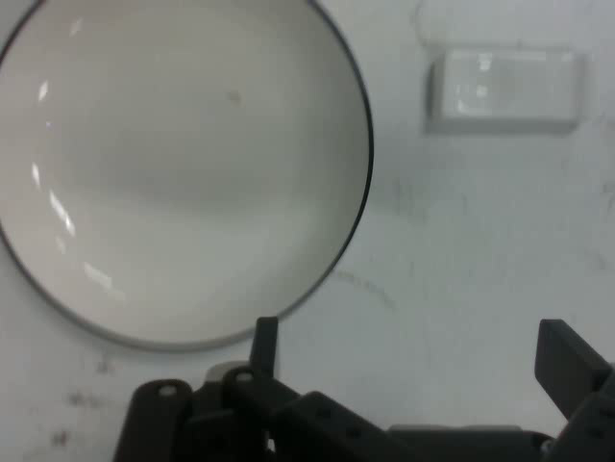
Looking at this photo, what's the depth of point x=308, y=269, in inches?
Approx. 11.4 inches
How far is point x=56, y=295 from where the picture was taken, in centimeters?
Approx. 28.4 centimeters
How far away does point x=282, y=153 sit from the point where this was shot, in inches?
Approx. 11.5 inches
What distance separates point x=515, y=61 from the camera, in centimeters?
Approx. 29.6 centimeters
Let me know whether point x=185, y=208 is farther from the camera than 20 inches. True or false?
False
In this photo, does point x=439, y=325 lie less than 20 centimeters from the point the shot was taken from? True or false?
False
